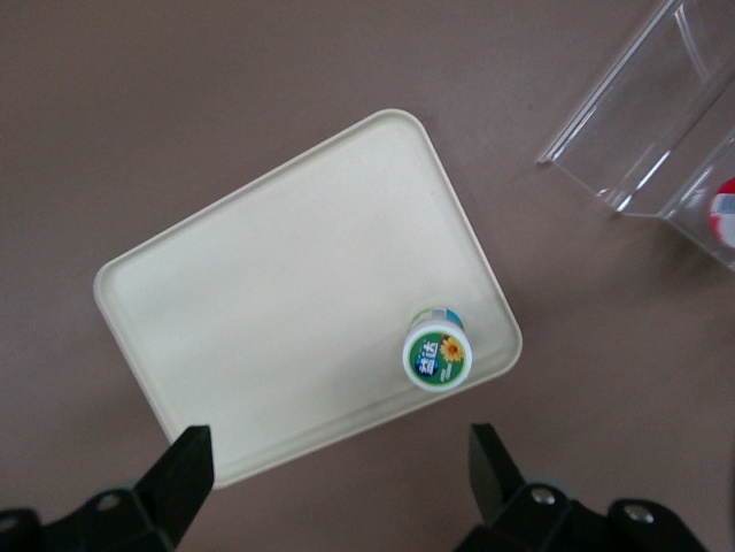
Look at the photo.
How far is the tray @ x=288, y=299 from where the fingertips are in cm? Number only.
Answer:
28.3
